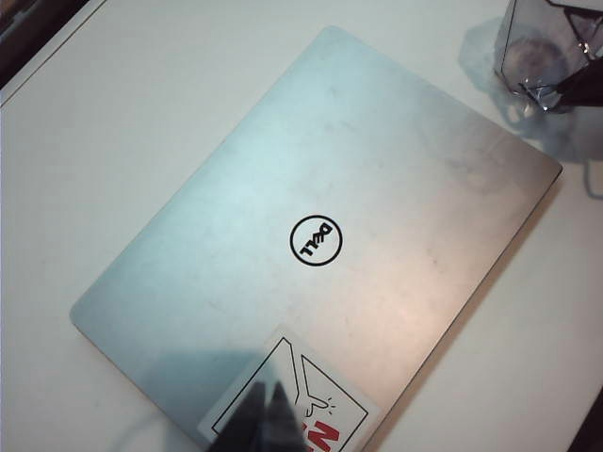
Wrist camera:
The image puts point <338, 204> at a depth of 33.0 centimeters.
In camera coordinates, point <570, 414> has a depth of 29.8 centimeters.
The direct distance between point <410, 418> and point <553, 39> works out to 28.5 centimeters.
